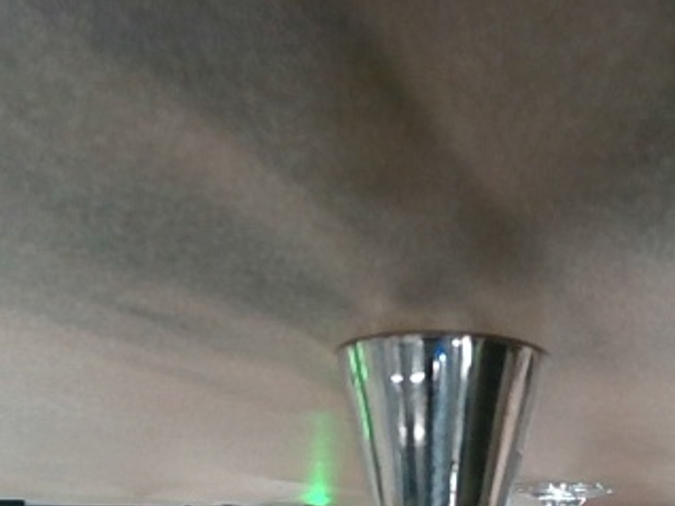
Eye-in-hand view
Q1. which one is more distant the spot at pixel (x=134, y=183) or the shiny metal cone-shaped cup at (x=438, y=464)
A1. shiny metal cone-shaped cup at (x=438, y=464)

Q2. What's the depth of the spot at pixel (x=202, y=409) in this frame? Report lengths in cm. No need to be exact. Number only.
A2. 24

Q3. Is the spot at pixel (x=192, y=43) nearer the camera than the spot at pixel (x=493, y=339) is? (Y/N)
A3. Y.

Q4. Depth to the spot at pixel (x=175, y=77), please. Report lengths in cm. No need to be exact. Number only.
A4. 7

Q5. At what distance from the camera does the spot at pixel (x=3, y=315) appear? Report lengths in cm. No need to be exact. Number only.
A5. 15

Q6. I'd like the distance from the camera to the spot at pixel (x=544, y=268). Report lengths in cm. No need to be exact. Number only.
A6. 11

